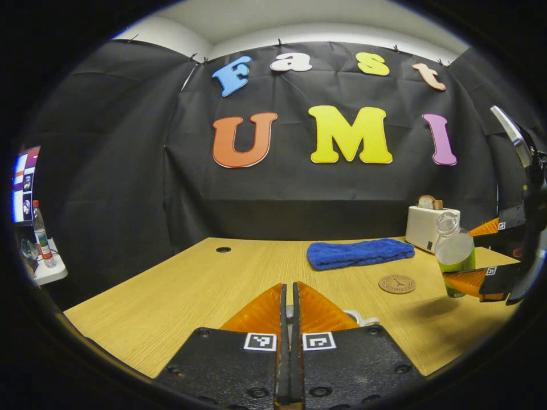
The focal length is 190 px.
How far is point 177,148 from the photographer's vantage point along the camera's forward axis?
77.1 cm

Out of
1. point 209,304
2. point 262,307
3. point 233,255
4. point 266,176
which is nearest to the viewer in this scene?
point 262,307

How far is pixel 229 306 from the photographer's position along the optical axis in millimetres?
275

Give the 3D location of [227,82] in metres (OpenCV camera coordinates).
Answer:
(-0.268, -0.753, 0.750)

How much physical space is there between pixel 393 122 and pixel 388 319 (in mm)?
795

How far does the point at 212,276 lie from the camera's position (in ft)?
1.310

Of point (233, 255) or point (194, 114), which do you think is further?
point (194, 114)

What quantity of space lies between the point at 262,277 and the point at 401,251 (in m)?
0.393

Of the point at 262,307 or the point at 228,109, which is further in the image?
the point at 228,109

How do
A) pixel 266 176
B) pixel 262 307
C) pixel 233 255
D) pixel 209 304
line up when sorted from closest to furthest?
pixel 262 307, pixel 209 304, pixel 233 255, pixel 266 176

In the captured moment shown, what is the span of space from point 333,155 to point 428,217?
1.421ft

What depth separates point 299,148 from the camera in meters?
0.682

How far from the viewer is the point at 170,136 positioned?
2.523ft

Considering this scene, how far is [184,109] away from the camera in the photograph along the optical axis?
29.93 inches

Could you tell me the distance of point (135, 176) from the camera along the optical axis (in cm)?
63.1

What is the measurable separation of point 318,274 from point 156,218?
2.488 feet

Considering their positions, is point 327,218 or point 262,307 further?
point 327,218

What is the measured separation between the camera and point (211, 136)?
2.514ft

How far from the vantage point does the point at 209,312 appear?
24.9 centimetres

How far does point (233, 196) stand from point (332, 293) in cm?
56.6

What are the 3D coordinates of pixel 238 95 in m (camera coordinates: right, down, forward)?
(-0.185, -0.611, 0.739)

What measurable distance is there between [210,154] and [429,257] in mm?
951

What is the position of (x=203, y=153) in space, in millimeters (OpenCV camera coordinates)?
(-327, -269, 766)
